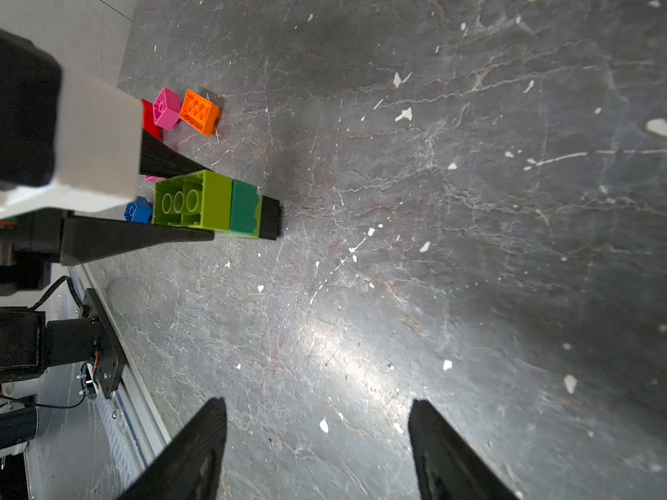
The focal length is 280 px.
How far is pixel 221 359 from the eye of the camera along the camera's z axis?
26.9 cm

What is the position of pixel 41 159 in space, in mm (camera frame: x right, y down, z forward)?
(-70, -20, 64)

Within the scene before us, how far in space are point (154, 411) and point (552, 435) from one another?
1.273 feet

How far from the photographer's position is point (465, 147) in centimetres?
16.2

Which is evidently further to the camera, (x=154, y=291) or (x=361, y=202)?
(x=154, y=291)

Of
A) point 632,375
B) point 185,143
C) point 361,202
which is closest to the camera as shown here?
point 632,375

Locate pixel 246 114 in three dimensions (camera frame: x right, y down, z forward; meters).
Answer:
(-0.087, -0.125, 0.279)

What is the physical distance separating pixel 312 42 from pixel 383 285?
0.197 metres

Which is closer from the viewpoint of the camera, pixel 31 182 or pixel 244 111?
pixel 31 182

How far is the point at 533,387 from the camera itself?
0.137 m

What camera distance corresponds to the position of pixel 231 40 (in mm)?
304

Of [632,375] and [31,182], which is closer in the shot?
[31,182]

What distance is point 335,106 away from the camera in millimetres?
216

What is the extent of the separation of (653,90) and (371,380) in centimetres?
18.6

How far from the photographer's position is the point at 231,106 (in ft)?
0.965

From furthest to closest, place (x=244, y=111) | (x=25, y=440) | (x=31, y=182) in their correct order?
(x=25, y=440) > (x=244, y=111) > (x=31, y=182)

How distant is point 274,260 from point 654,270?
21.7cm

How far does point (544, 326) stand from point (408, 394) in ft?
0.257

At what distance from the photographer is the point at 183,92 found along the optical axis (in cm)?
35.7

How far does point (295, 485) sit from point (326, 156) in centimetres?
23.0

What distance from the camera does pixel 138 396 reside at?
36.0 cm

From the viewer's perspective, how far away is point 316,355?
8.17 inches

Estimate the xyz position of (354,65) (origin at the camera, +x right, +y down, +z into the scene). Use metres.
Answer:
(0.015, -0.127, 0.209)
